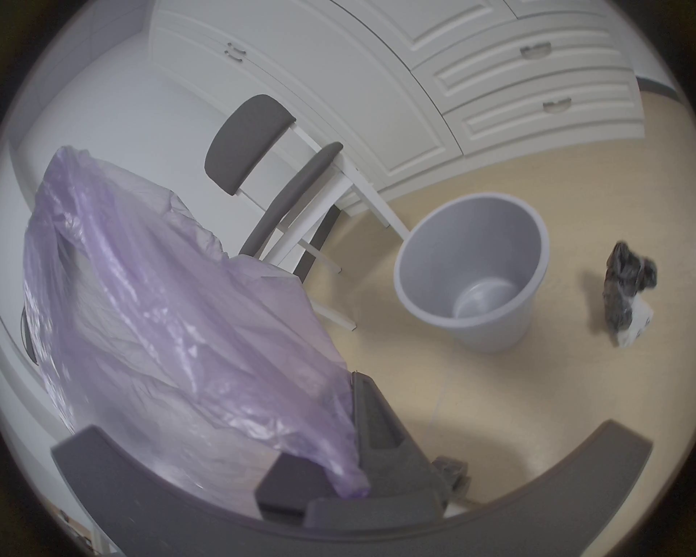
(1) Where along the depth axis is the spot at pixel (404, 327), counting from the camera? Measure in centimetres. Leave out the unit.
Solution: 51.7
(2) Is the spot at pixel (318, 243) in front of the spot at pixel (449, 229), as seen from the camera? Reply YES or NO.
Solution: NO.
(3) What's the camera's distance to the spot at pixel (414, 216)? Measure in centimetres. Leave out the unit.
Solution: 75.2
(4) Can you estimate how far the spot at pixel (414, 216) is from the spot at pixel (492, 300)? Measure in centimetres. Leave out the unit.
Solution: 50.2
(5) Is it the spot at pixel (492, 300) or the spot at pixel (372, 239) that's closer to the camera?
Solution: spot at pixel (492, 300)
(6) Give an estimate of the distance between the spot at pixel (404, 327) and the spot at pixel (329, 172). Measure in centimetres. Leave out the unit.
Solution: 44.3
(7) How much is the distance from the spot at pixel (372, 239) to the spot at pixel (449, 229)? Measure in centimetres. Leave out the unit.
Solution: 57.9
